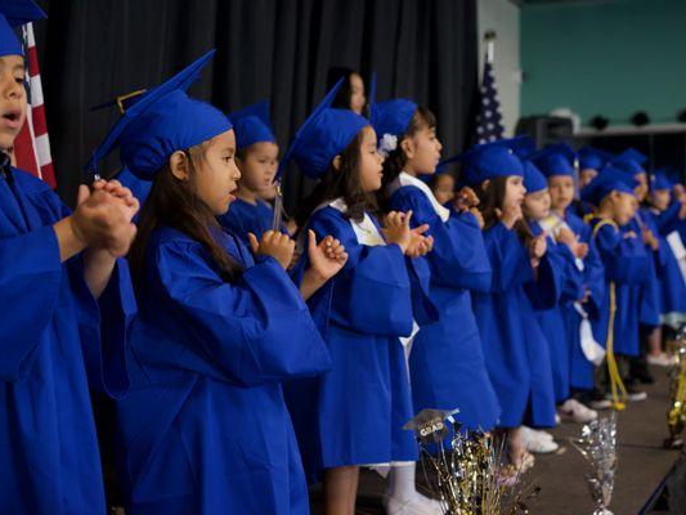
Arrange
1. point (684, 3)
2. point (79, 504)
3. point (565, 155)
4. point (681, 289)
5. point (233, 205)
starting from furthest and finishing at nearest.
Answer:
point (684, 3) → point (681, 289) → point (565, 155) → point (233, 205) → point (79, 504)

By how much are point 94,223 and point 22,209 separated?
23cm

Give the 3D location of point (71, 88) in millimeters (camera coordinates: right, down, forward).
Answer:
(-940, -586, 3296)

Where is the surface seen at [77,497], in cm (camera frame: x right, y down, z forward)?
(-46, 41, 164)

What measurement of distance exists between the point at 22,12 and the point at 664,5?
8382 millimetres

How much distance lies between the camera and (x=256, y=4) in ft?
14.4

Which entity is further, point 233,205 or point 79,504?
point 233,205

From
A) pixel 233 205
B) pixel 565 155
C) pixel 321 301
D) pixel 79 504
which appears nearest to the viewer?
pixel 79 504

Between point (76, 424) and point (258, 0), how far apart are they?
3093mm

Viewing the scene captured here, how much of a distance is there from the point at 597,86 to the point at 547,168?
4.98m

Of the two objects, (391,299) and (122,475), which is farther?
(391,299)

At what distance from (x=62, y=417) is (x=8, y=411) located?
0.09 metres

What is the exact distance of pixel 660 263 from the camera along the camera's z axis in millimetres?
6021

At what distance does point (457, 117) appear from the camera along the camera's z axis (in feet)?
23.7

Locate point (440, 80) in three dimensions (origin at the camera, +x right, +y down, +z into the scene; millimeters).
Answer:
(694, -1255, 6729)

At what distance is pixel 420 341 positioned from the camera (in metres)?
3.13

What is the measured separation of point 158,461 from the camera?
1.99 m

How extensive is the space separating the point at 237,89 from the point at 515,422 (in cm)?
190

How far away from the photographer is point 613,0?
9251 millimetres

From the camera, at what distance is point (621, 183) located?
521cm

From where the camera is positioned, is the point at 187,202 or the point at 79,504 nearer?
the point at 79,504

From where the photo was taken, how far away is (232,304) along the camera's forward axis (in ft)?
6.20

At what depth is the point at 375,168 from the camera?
284cm
